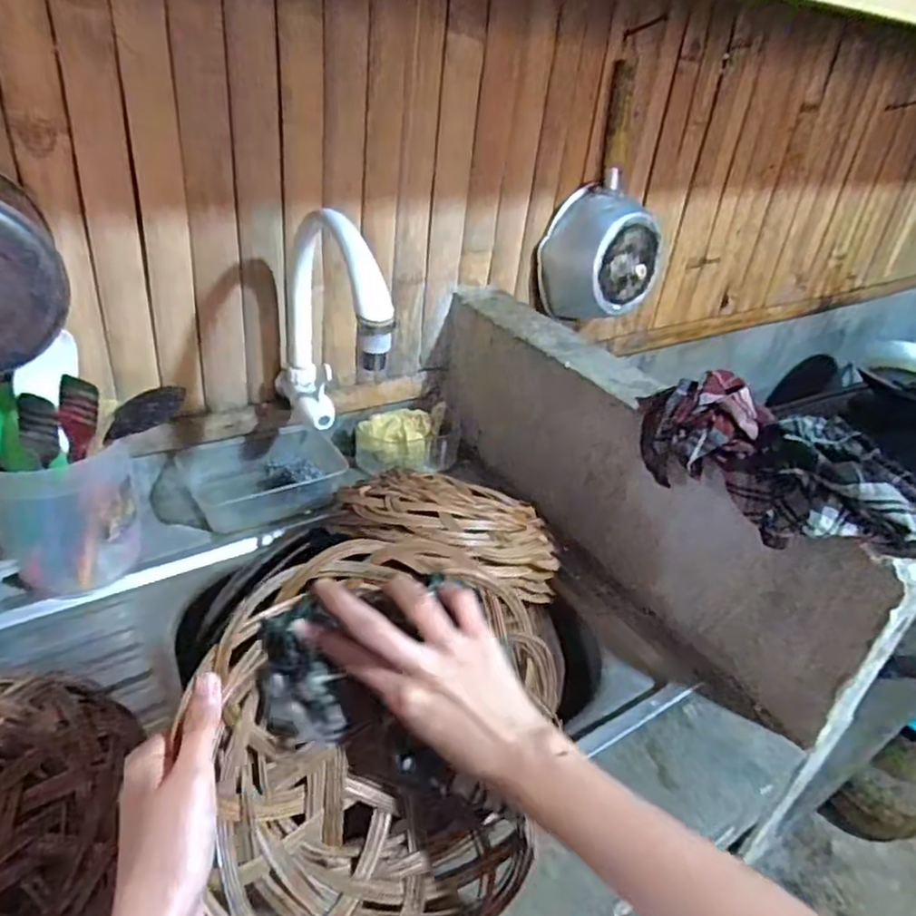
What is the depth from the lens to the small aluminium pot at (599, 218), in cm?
89.1
